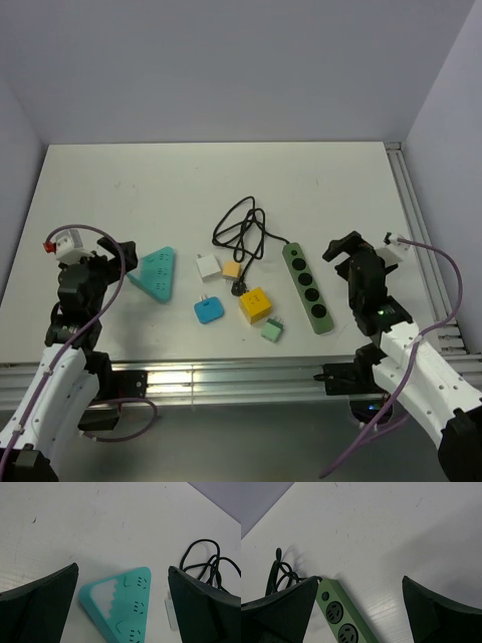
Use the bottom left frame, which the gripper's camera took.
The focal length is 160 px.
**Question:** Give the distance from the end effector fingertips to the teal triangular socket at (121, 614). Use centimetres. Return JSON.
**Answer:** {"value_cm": 10.9}

